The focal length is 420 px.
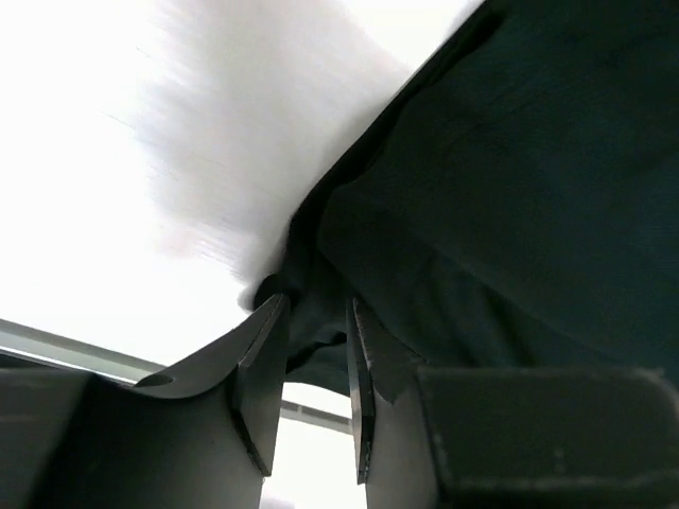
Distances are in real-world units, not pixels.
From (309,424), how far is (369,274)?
0.705 feet

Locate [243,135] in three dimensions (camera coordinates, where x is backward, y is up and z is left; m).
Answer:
(-0.134, 0.040, 0.028)

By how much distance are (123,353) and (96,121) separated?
179mm

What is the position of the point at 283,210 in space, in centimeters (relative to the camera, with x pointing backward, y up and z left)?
(-15.9, 1.8, 1.8)

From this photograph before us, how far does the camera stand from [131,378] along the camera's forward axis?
0.936 feet

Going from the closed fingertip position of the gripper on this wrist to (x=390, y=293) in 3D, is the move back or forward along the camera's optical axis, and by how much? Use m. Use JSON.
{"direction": "forward", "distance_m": 0.040}

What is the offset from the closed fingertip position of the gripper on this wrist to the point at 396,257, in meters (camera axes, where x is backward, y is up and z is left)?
(-0.026, 0.017, -0.033)

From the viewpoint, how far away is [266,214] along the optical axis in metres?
0.162

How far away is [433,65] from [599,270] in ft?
0.403

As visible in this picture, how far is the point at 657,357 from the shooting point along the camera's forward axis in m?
0.216

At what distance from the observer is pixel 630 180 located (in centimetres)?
14.1

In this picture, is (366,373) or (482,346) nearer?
(366,373)

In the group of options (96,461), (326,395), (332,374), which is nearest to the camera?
(96,461)

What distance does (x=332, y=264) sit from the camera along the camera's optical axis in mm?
179

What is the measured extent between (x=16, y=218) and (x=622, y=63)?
22.0 centimetres

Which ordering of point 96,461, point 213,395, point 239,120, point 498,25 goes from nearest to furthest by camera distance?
point 96,461 → point 213,395 → point 498,25 → point 239,120

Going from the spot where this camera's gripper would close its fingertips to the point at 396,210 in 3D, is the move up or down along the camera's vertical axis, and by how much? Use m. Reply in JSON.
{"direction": "up", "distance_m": 0.035}

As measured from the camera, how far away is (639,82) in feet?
0.374

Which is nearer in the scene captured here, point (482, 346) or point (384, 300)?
point (384, 300)

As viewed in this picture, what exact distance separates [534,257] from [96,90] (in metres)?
0.169

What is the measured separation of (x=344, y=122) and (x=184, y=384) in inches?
3.58

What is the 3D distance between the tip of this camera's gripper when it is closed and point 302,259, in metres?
0.033

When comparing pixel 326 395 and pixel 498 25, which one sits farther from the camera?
pixel 326 395

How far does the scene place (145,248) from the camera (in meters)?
0.182

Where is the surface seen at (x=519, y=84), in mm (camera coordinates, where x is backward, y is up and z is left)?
(-117, 49, -53)

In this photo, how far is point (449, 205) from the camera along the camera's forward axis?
152 mm

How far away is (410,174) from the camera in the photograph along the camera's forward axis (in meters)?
0.142
